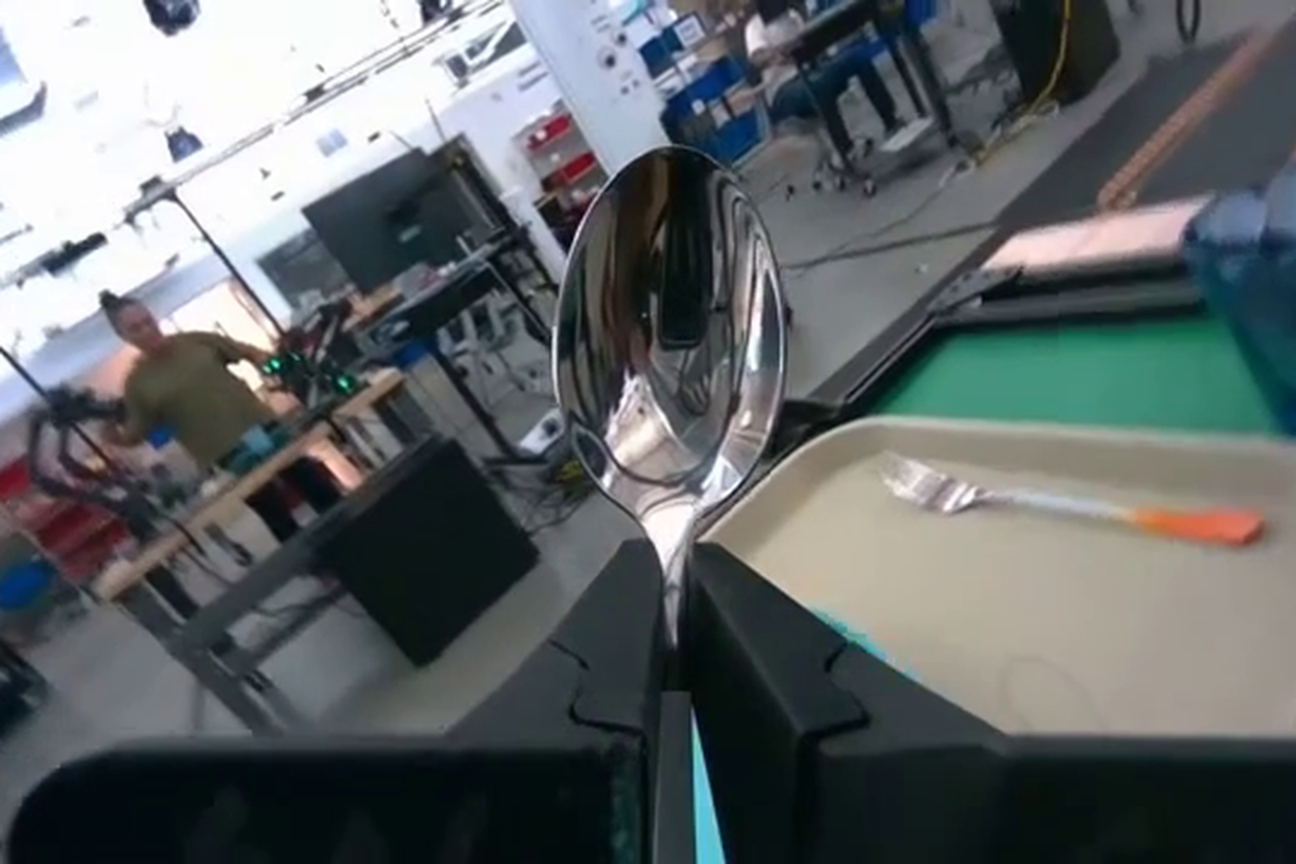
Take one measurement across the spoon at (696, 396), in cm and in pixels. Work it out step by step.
Physical size ≈ 3.2 cm
Opposite edges: (558, 396), (781, 396)
Size in the image = 781 − 558 = 223 px
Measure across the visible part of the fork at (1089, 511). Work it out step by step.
Physical size ≈ 21.0 cm
Opposite edges: (883, 479), (1255, 537)
Size in the image = √((1255 − 883)² + (537 − 479)²) = 376 px
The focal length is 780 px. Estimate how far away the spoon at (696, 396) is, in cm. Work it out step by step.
Depth = focal length × physical size ÷ size in the image = 780 × 3.2 ÷ 223 = 11.2 cm
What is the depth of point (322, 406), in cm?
301.0
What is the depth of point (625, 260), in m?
0.114
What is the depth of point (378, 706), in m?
2.822
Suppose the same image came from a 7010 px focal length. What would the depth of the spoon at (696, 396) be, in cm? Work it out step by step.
Depth = focal length × physical size ÷ size in the image = 7010 × 3.2 ÷ 223 = 100.6 cm
